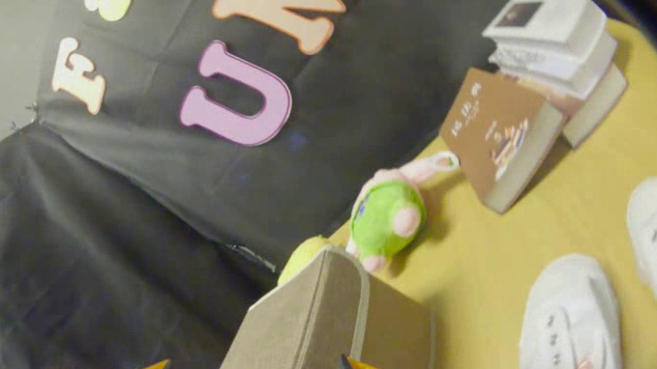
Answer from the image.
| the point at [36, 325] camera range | 0.48 metres |
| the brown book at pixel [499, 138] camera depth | 0.38 metres |
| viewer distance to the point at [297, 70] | 0.78 metres |
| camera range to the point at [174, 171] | 0.97 metres |
